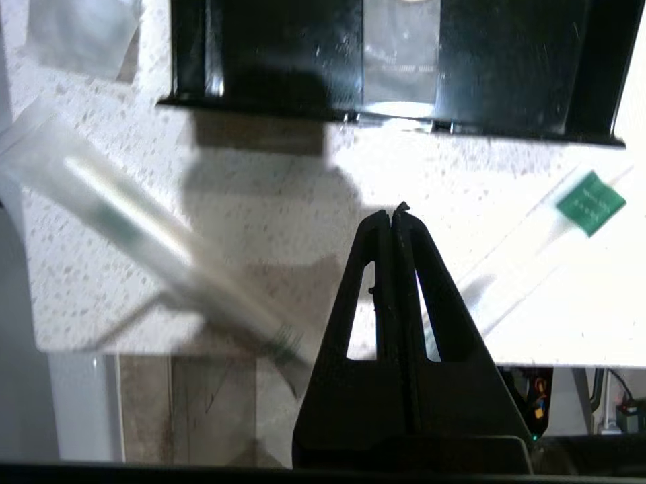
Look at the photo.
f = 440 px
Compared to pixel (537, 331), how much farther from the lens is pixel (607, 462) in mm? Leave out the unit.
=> 133
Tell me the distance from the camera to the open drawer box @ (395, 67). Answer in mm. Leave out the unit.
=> 229
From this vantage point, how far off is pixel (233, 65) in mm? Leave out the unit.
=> 228
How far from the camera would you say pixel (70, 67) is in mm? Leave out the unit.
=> 233
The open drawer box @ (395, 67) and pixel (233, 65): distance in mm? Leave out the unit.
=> 84
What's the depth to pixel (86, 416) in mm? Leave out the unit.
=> 538
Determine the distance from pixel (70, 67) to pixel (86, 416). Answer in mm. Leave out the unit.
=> 453
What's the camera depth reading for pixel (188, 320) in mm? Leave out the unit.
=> 264
